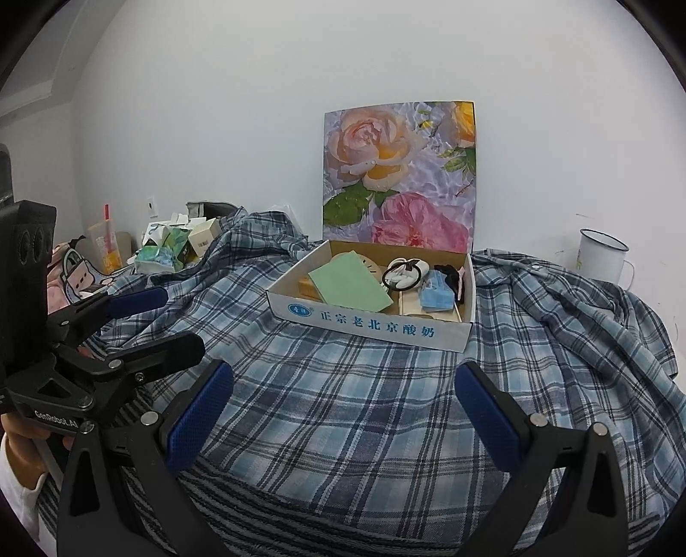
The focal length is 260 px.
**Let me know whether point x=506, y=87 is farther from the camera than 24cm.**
Yes.

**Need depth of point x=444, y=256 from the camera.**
Approximately 38.3cm.

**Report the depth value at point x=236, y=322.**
Approximately 33.2cm.

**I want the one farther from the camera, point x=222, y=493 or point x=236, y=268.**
Point x=236, y=268.

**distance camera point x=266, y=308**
Approximately 35.8cm.

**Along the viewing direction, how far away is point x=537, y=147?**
Approximately 33.6cm.

